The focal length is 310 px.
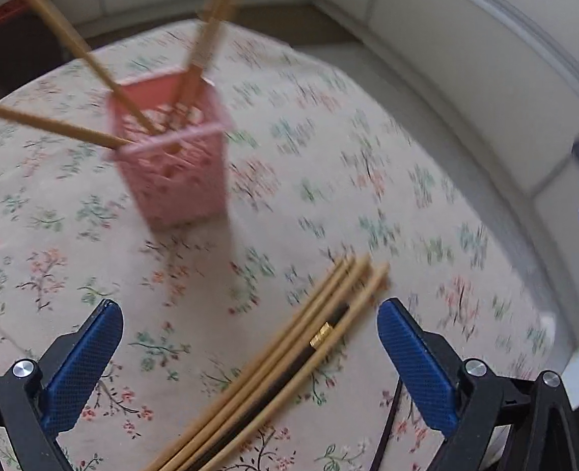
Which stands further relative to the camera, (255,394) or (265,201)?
(265,201)

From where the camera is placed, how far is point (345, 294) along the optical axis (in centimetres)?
23.2

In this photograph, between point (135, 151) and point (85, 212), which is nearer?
point (135, 151)

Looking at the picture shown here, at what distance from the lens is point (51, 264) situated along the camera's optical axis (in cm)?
20.5

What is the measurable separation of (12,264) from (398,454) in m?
0.354

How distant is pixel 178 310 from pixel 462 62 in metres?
0.816

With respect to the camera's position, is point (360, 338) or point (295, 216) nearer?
point (360, 338)

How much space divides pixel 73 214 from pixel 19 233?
63mm

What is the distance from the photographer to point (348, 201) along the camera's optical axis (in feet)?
0.916

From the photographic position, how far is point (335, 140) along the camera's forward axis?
31.4 centimetres

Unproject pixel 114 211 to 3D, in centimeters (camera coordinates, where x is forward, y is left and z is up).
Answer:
(23.9, 14.9, 1.9)

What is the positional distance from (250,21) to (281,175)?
960 mm

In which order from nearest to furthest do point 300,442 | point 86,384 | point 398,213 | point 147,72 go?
1. point 86,384
2. point 300,442
3. point 398,213
4. point 147,72

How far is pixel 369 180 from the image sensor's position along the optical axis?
29.5cm

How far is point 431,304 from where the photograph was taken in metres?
0.244

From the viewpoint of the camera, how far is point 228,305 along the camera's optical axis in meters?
0.220

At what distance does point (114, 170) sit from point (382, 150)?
0.272 metres

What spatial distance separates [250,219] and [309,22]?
1064mm

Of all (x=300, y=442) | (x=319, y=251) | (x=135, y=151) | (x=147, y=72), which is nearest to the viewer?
(x=135, y=151)

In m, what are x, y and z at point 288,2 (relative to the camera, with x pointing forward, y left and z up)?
(1.036, -0.025, 0.950)

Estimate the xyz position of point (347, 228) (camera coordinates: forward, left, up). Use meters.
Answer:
(0.266, -0.050, 0.006)

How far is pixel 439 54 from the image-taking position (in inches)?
26.18

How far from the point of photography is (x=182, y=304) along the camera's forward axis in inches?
8.45
